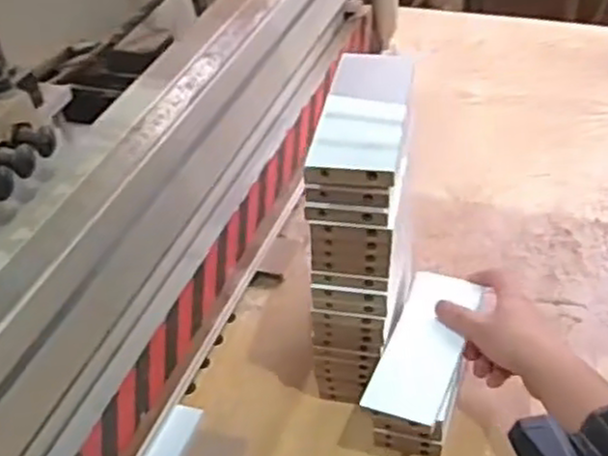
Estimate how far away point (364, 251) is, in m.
0.59
